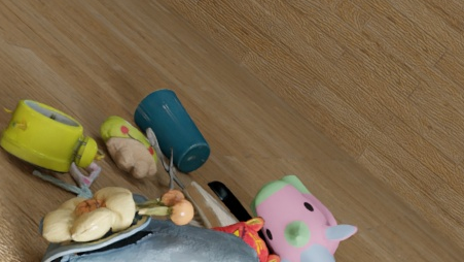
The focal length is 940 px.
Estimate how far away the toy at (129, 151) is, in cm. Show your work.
Edges: (104, 120), (155, 175)
True size: about 9.9 cm
Size in the image = sqrt((155 - 104)^2 + (175 - 120)^2) = 75 px
Depth = focal length * true size / size in the image = 940 * 9.9 / 75 = 124.1 cm
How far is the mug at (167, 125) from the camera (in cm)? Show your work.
Edges: (146, 95), (195, 170)
True size: about 13.7 cm
Size in the image = sqrt((195 - 146)^2 + (170 - 95)^2) = 90 px
Depth = focal length * true size / size in the image = 940 * 13.7 / 90 = 143.1 cm
